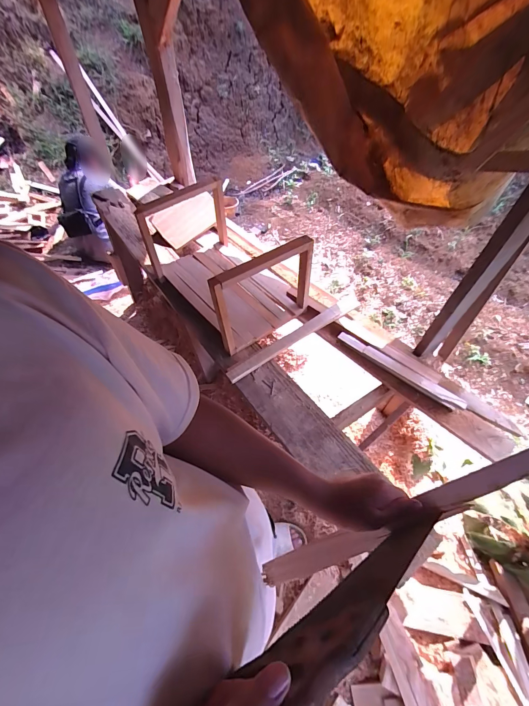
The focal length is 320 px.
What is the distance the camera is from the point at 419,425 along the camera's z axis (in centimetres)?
126.3

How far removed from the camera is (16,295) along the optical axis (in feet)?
0.619

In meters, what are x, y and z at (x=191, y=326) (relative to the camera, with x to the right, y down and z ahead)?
(-0.272, -0.099, 1.176)

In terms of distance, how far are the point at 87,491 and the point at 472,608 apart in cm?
137.2

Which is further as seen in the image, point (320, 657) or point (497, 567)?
point (497, 567)

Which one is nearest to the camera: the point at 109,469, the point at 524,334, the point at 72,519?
the point at 72,519

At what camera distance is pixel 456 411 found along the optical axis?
0.902m

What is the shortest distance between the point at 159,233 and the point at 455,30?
1.167 metres

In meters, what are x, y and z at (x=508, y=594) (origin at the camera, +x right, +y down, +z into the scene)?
(0.806, 0.796, 1.041)

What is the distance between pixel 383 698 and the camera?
3.102 feet

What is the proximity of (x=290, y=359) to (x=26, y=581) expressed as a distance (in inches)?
54.64

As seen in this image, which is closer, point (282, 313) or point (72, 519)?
point (72, 519)

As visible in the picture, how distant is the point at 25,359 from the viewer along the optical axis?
18.7 centimetres

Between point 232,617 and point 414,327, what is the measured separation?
2553 millimetres

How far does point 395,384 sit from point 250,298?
0.561 meters

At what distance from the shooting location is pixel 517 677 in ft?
3.049

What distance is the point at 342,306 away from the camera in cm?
108.8

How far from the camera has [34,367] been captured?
0.190 m

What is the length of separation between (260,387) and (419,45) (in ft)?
3.158

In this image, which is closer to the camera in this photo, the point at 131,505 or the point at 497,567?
the point at 131,505

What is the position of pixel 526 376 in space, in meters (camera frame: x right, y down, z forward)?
(1.820, 0.160, 2.192)

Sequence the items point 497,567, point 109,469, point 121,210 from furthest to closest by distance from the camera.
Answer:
point 121,210
point 497,567
point 109,469

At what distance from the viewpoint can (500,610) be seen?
39.73 inches
